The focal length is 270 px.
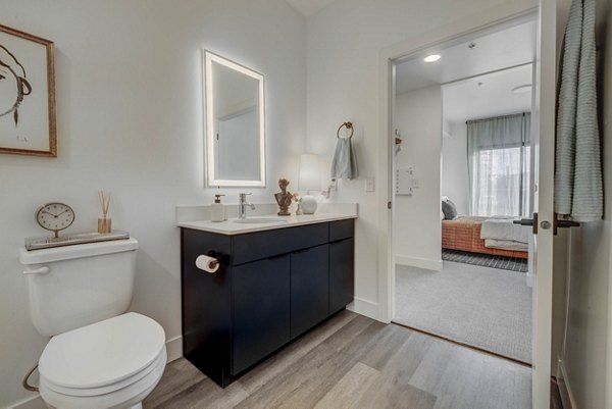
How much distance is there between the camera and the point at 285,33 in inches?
94.6

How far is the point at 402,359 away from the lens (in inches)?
65.6

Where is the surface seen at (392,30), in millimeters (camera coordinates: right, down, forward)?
(644, -1303, 2043)

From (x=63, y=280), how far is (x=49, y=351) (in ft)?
0.92

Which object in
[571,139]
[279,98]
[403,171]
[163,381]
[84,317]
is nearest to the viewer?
[571,139]

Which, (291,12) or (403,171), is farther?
(403,171)

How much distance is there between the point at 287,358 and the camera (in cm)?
167

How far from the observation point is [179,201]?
1.72 m

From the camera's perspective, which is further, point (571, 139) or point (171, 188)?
point (171, 188)

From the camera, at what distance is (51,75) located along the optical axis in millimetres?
1253

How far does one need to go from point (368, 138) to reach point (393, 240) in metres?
0.84

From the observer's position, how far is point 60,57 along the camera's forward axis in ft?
4.22

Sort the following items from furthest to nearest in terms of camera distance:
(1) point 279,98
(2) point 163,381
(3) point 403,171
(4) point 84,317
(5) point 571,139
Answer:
(3) point 403,171
(1) point 279,98
(2) point 163,381
(4) point 84,317
(5) point 571,139

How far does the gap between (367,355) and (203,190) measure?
4.94 ft

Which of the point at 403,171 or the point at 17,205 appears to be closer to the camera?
the point at 17,205

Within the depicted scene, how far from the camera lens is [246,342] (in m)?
1.45

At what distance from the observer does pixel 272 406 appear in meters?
1.31

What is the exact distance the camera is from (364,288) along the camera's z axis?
226cm

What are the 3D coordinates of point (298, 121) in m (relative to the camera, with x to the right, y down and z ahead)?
(-0.07, -0.77, 2.54)

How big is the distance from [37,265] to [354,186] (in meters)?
1.94

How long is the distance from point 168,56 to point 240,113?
57 cm

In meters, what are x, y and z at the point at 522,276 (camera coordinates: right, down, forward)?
(2.53, 0.85, 3.19)

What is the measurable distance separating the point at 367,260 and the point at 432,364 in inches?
32.5
